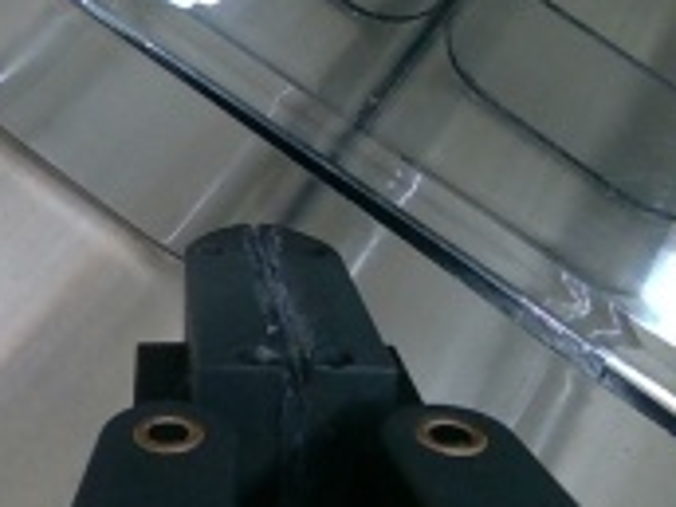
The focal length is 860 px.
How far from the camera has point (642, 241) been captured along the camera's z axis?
0.521 ft

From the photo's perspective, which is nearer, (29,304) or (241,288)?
(241,288)

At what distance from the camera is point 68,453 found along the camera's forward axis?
115 millimetres

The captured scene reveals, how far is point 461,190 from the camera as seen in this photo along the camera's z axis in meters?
0.149

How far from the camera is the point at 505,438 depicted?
76mm

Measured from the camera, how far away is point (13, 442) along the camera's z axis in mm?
113

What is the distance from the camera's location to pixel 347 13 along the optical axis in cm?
16.0

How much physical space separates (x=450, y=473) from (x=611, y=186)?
10.4cm

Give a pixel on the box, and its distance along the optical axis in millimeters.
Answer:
(446, 25), 166 millimeters

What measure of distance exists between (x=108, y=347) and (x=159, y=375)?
0.036 metres

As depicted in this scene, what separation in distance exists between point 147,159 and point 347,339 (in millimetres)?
44

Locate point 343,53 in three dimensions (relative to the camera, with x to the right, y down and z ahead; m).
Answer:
(0.001, -0.036, 0.156)

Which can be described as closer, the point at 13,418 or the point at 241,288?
the point at 241,288

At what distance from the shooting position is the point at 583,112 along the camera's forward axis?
168 mm

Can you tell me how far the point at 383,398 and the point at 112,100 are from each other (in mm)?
51

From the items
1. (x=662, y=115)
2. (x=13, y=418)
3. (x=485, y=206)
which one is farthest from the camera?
(x=662, y=115)

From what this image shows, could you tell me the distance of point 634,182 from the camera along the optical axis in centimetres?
16.4

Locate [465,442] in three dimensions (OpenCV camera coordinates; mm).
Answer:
(10, 16, 76)
